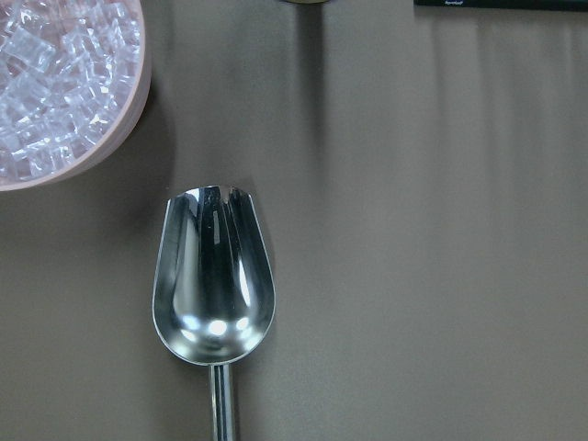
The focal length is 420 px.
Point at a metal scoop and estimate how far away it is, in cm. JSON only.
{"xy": [213, 289], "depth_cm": 35.5}
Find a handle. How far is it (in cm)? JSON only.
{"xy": [221, 390], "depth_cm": 33.3}
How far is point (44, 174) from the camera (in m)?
0.305
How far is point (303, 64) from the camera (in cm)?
38.8
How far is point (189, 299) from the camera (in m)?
0.349
